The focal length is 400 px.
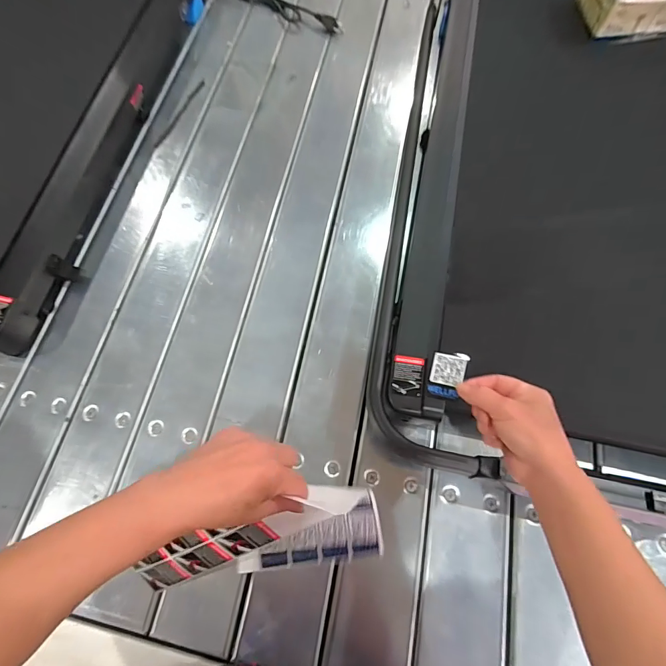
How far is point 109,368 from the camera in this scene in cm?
57.2

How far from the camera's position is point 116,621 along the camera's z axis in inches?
17.72

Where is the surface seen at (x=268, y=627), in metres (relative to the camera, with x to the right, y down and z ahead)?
(-0.076, 0.342, 0.452)

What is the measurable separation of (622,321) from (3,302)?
869 mm

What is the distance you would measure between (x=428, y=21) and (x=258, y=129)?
441 millimetres

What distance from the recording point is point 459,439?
53.9 cm

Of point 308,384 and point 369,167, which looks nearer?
point 308,384

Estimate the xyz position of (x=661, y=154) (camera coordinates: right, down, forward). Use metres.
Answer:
(0.527, -0.287, 0.688)

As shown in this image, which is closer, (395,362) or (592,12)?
(395,362)

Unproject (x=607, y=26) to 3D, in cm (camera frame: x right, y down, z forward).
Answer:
(46.9, -52.7, 73.2)

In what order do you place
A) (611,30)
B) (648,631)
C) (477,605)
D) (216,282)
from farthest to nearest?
(611,30)
(216,282)
(477,605)
(648,631)

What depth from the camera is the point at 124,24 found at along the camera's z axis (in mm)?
812

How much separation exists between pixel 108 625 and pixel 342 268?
1.861 feet

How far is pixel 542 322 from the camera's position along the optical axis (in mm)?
658

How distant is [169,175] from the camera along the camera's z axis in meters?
0.739

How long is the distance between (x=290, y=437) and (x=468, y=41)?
2.529 feet

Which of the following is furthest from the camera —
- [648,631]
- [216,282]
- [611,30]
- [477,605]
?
[611,30]

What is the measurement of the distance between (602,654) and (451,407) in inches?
11.69

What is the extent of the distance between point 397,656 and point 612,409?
1.343ft

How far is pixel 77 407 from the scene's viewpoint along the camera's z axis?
1.813 ft

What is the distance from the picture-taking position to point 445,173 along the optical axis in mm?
641

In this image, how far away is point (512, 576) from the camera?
47.9 centimetres

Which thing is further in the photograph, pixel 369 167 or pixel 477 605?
pixel 369 167
